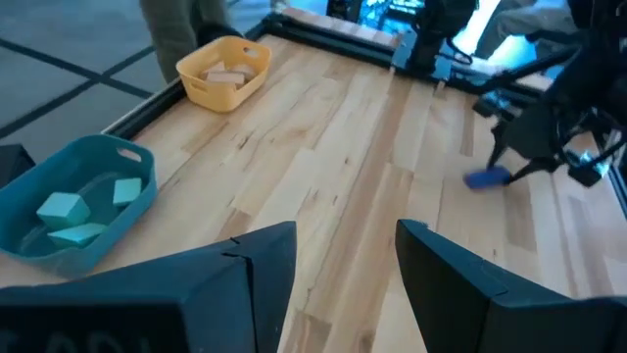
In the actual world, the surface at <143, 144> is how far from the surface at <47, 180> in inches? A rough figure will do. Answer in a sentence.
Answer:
The direct distance between the surface at <143, 144> and the surface at <47, 180> works out to 5 inches.
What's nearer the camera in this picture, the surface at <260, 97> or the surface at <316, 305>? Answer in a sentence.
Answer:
Of the surface at <260, 97> and the surface at <316, 305>, the shallower in depth is the surface at <316, 305>.
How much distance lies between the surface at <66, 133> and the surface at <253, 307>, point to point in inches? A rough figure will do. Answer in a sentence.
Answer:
The estimated distance from the surface at <253, 307> to the surface at <66, 133> is 79 inches.
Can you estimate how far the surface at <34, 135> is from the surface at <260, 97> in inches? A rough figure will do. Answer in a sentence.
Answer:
The surface at <34, 135> lies at a distance from the surface at <260, 97> of about 64 inches.
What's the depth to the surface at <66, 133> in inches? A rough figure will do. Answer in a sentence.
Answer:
The surface at <66, 133> has a depth from the camera of 63 inches.
